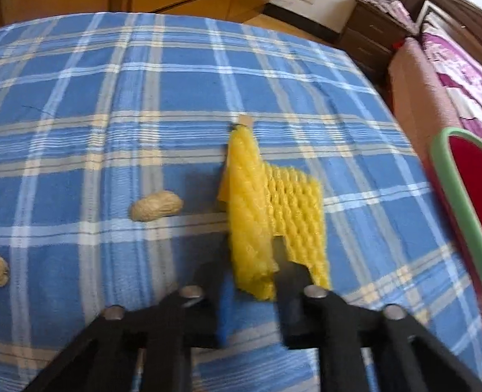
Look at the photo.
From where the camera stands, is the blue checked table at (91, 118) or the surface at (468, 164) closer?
The blue checked table at (91, 118)
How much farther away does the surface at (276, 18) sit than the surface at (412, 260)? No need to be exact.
Approx. 161 cm
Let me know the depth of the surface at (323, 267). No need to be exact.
Approx. 13 cm
